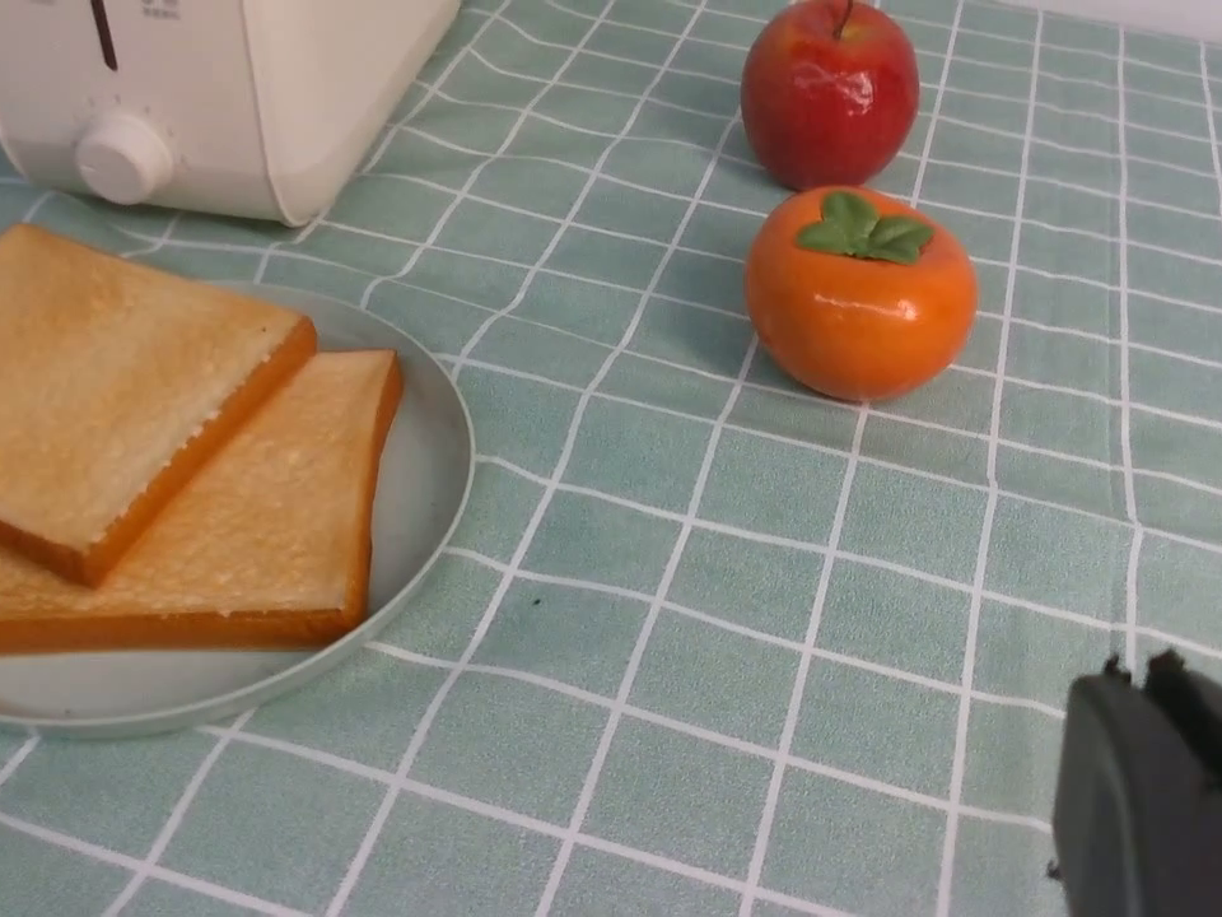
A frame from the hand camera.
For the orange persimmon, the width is 8.4 centimeters.
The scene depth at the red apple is 49.1 centimeters.
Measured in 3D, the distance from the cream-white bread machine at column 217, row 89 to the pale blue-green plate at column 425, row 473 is 16.4 centimeters.
